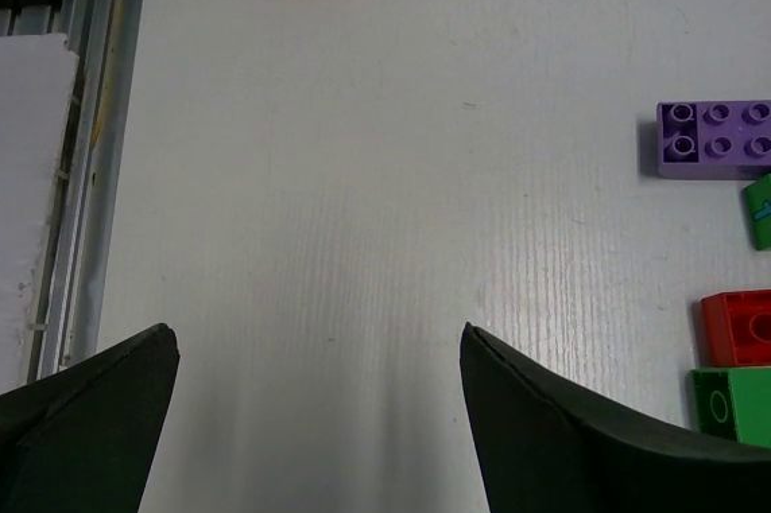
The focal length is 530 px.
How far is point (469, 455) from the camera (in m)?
0.25
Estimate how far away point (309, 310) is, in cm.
27.7
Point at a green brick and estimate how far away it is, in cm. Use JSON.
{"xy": [733, 396], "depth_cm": 20.8}
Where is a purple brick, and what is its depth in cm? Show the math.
Pixel: (709, 140)
Endpoints: (714, 103), (714, 178)
Size in the image = 178 - 103 = 75 px
Actual size ~ 3.4 cm
Depth = focal length * actual size / size in the image = 530 * 3.4 / 75 = 24.0 cm
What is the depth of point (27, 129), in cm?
32.7
